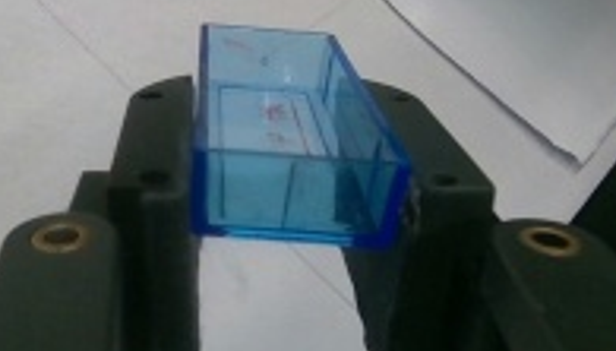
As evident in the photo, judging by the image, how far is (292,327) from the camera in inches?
7.41

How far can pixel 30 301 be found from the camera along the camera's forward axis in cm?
6.5

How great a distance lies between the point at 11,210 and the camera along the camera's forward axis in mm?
178

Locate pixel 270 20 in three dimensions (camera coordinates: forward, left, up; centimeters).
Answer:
(24.1, 1.4, 5.4)

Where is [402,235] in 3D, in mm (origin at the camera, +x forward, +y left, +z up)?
(93, -12, -8)

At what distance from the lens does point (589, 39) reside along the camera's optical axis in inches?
11.22

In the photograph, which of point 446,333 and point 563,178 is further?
point 563,178

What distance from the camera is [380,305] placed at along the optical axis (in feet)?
0.319

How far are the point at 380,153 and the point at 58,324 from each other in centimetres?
5.0

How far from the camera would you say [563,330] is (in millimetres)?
69

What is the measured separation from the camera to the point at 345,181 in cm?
9.4

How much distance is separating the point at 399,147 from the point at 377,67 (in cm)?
15.3

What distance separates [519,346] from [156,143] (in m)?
0.052

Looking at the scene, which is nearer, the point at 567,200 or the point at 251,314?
the point at 251,314

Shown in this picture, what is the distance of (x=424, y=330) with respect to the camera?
95mm

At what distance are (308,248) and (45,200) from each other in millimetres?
76

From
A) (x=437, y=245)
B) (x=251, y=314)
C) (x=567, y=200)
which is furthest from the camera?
(x=567, y=200)

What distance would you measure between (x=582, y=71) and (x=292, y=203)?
21.4 cm

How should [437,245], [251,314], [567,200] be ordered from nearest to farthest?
[437,245], [251,314], [567,200]

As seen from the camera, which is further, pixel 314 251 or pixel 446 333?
pixel 314 251

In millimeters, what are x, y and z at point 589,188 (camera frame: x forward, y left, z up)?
(247, -95, -5)

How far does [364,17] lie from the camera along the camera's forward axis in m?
0.256
